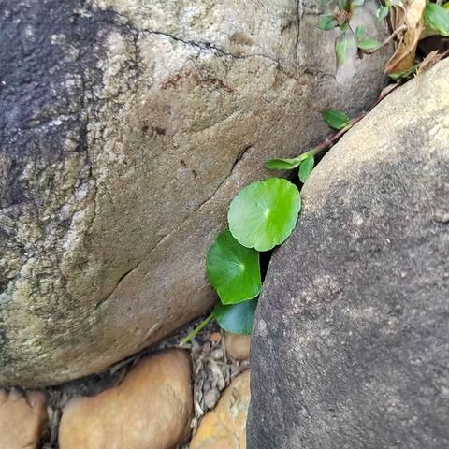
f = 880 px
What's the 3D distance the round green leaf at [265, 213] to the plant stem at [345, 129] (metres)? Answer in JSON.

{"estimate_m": 0.058}

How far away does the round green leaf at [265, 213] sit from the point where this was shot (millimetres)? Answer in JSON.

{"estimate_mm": 398}

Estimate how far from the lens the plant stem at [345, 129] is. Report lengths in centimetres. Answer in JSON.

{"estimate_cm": 41.4}

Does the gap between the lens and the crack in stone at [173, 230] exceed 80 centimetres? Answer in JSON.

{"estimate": false}

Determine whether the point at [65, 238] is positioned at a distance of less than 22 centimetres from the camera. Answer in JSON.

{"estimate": false}

